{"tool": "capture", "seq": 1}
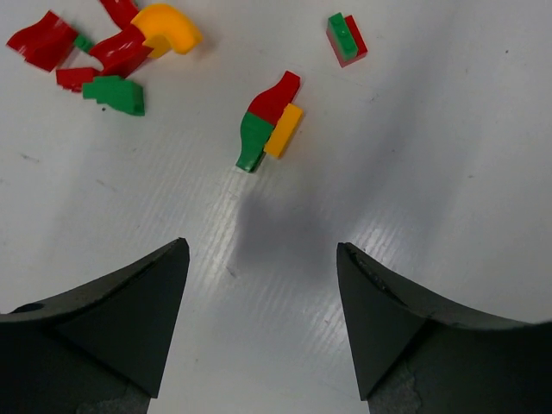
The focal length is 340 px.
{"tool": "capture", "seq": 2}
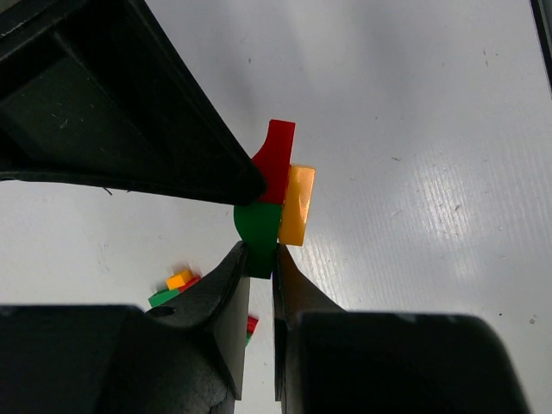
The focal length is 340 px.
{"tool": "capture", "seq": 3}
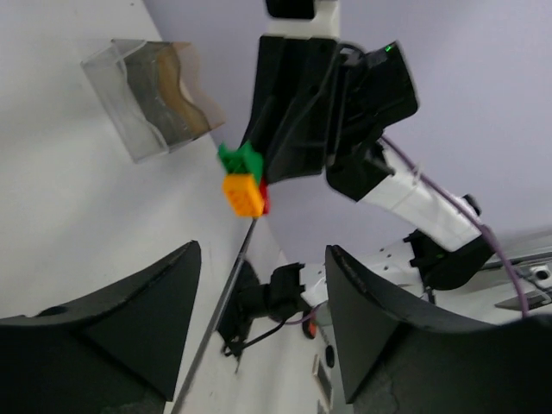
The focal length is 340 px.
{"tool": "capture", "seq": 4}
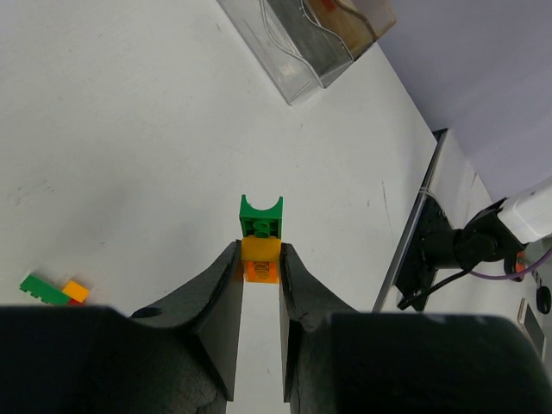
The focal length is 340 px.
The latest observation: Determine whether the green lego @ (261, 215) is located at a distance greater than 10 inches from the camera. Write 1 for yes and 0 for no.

0

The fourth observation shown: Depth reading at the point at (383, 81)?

about 23.0 inches

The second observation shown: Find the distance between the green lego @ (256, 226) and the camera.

about 5.2 inches

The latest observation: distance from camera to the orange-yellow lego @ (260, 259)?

about 4.7 inches

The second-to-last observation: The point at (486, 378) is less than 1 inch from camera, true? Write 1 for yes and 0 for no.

0

